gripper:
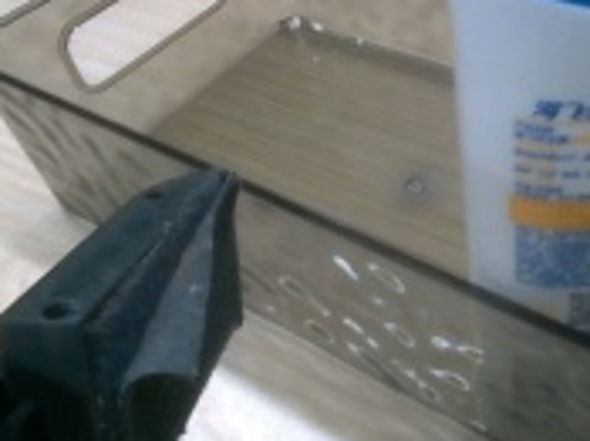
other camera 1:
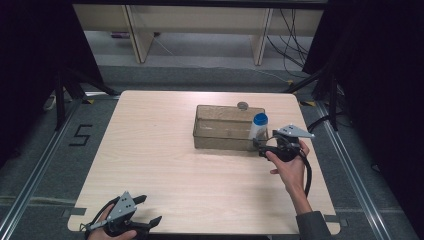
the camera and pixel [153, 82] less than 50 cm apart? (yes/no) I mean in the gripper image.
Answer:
Yes
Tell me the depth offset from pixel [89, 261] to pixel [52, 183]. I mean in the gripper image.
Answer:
Approximately 22.4 cm.
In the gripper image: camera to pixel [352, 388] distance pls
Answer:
Approximately 23.4 cm.
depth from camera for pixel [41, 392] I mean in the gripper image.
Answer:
Somewhere near 7.2 cm.
